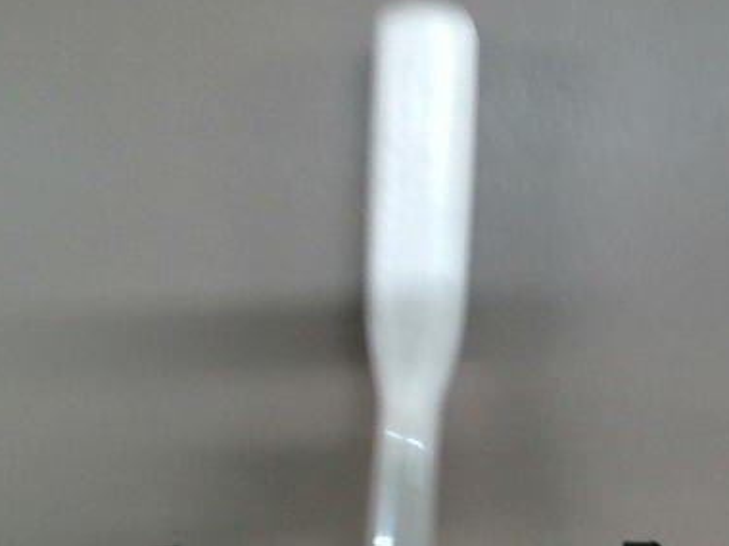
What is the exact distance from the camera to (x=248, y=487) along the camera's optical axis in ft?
1.132

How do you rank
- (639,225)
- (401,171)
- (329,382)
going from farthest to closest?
(329,382)
(639,225)
(401,171)

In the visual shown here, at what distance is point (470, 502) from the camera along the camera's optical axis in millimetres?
335

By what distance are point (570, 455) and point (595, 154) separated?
136mm

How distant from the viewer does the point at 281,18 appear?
1.070ft

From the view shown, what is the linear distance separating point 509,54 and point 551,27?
2.1 cm

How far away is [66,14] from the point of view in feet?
1.101

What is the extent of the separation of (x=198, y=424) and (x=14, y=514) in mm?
96

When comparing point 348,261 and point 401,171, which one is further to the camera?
point 348,261

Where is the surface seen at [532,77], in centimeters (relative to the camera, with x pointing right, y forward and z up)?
(7.3, 31.6, 8.5)

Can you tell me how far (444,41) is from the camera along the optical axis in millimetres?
278

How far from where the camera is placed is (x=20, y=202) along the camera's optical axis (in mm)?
344

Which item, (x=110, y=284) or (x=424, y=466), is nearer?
(x=424, y=466)

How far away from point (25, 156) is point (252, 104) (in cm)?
10.2

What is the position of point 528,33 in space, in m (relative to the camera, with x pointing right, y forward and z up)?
(0.071, 0.315, 0.103)

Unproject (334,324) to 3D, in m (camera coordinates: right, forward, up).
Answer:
(-0.012, 0.335, -0.023)

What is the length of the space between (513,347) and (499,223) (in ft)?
0.184

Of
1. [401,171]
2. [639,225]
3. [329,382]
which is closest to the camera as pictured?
[401,171]

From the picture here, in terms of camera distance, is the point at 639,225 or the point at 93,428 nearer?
the point at 639,225

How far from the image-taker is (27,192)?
1.128 feet

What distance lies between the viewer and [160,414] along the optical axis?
1.136 ft

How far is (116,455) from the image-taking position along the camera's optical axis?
0.350m

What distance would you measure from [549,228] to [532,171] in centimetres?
2.6
